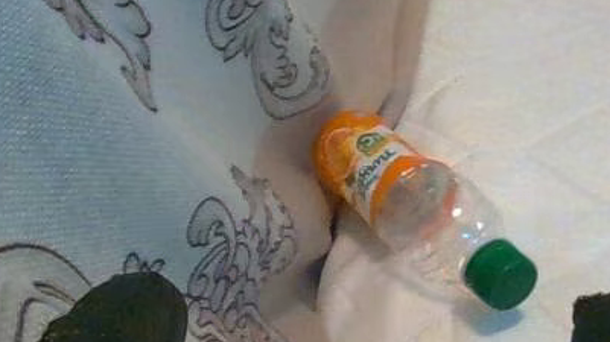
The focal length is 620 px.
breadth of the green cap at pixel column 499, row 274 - 1.3 inches
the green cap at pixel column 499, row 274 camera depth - 11.3 inches
